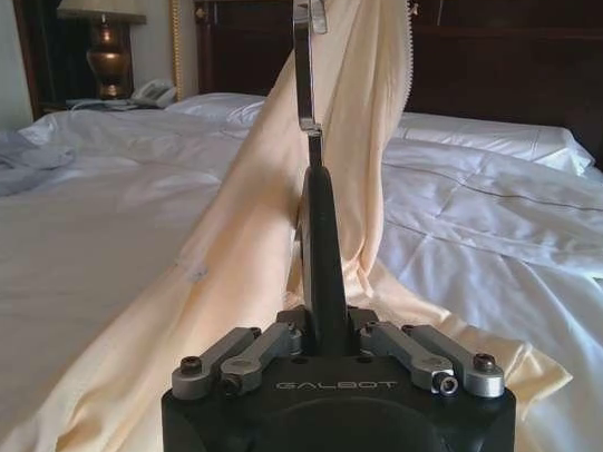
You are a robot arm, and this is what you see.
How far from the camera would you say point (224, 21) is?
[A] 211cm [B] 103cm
[A]
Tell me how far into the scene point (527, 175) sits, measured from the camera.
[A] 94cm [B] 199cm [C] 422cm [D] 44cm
[A]
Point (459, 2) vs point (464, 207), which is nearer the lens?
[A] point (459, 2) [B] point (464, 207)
[B]
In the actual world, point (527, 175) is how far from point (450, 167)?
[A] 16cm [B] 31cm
[A]
